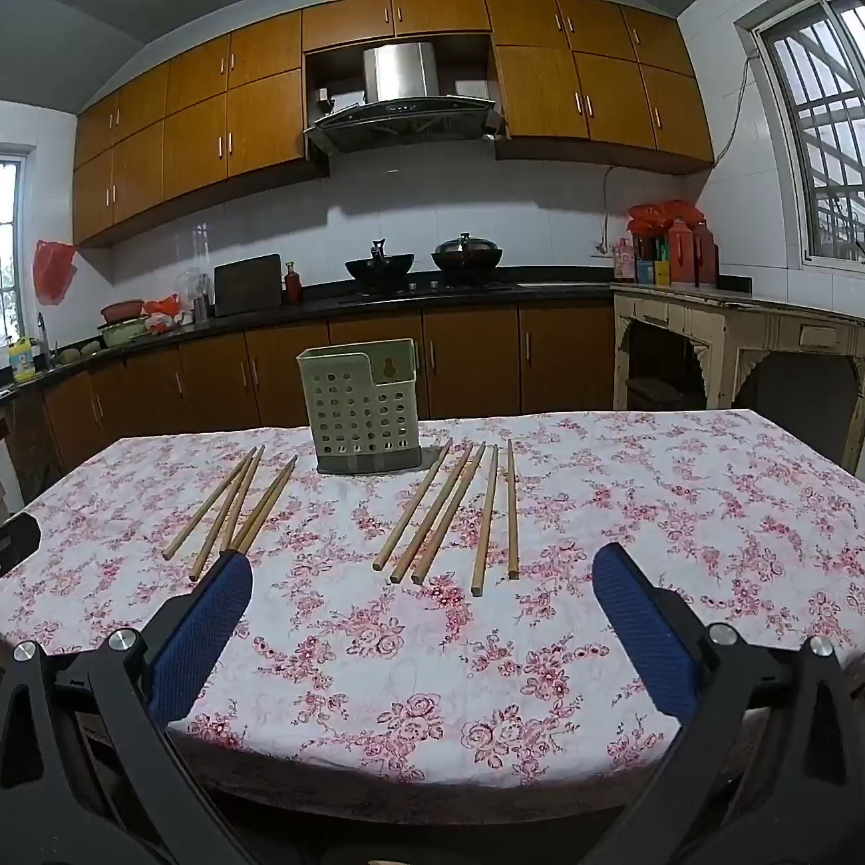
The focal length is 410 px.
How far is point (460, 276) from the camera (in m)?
1.706
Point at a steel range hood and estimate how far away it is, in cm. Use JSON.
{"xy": [403, 109], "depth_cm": 134.2}
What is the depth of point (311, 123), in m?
1.467
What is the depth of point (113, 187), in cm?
149.3
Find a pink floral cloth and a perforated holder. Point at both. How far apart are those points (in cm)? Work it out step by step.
Pink floral cloth: pixel (355, 694), depth ≈ 20.5 cm
Perforated holder: pixel (358, 388), depth ≈ 44.2 cm
Gap across the image ≈ 20.5 cm
Depth gap = 44.2 - 20.5 = 23.7 cm
Total distance = √(gap across the image² + depth gap²) = √(20.5² + 23.7²) = 31.3 cm
